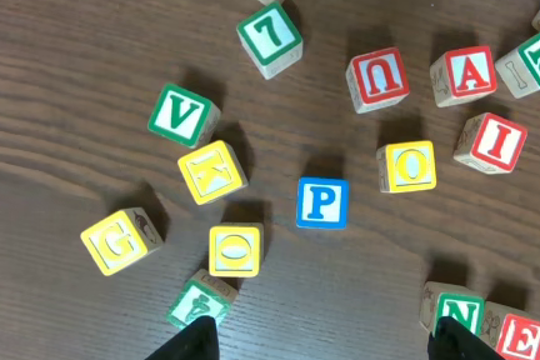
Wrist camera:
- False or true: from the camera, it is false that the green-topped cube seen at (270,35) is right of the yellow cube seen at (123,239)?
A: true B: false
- B
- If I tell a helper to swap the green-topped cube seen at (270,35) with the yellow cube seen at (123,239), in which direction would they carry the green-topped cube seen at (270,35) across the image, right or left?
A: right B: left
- B
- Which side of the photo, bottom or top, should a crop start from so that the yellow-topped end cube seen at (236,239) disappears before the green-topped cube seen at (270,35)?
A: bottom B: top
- A
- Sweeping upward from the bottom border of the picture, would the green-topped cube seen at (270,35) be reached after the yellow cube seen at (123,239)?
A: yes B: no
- A
